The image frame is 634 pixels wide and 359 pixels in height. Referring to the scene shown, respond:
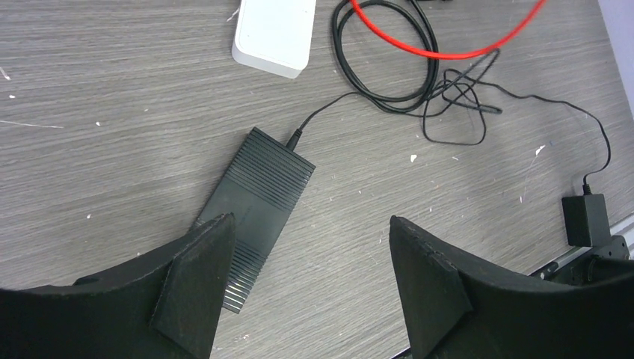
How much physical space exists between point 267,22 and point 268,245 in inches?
7.91

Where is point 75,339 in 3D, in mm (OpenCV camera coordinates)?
(-42, 27, 56)

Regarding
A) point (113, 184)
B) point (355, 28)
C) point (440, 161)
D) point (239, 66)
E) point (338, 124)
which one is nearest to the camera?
point (113, 184)

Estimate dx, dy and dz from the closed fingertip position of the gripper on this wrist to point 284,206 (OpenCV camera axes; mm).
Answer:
(-25, 3, 127)

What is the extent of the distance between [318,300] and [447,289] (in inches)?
9.39

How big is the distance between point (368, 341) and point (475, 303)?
0.930 feet

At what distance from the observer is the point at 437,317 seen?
0.090 meters

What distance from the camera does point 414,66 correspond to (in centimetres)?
38.8

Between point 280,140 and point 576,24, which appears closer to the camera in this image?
point 280,140

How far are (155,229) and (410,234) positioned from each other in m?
0.219

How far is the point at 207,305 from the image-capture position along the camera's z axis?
11.2 centimetres

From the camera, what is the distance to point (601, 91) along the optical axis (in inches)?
21.54

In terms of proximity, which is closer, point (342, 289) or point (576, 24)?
point (342, 289)

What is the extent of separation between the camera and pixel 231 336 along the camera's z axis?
0.890ft

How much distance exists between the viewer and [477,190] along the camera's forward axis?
40.3 centimetres

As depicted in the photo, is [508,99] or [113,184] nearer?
[113,184]

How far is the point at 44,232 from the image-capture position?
23.1 cm

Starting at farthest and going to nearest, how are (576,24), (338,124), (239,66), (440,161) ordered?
(576,24) → (440,161) → (338,124) → (239,66)

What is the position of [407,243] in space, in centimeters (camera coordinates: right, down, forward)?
(3.3, 2.3, 11.9)

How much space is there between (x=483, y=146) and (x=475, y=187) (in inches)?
2.23

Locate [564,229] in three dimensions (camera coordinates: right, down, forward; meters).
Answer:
(0.357, 0.069, 0.461)

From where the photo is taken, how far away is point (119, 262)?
0.808ft

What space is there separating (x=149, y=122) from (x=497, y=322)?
280mm

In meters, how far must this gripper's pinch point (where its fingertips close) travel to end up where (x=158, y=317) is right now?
0.082

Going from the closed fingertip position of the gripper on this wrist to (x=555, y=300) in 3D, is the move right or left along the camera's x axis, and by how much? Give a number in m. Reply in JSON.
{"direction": "right", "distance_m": 0.037}

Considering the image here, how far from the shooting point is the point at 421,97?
38.6 cm

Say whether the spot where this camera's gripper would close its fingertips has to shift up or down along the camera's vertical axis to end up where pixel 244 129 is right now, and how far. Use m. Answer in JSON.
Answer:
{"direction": "up", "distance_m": 0.066}
